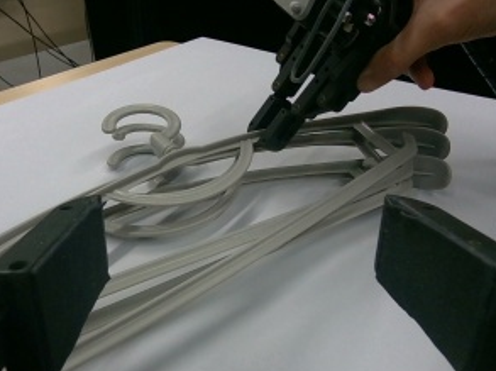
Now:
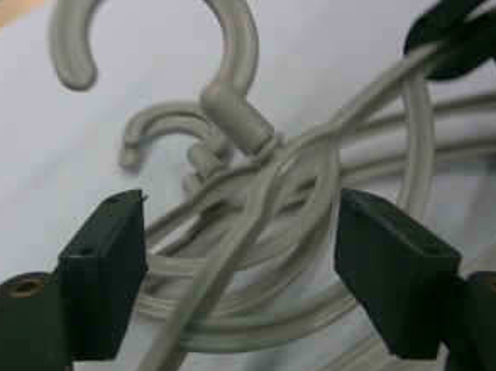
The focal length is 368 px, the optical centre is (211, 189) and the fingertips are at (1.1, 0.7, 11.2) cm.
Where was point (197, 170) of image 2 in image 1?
[156, 154]
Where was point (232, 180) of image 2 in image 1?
[183, 157]
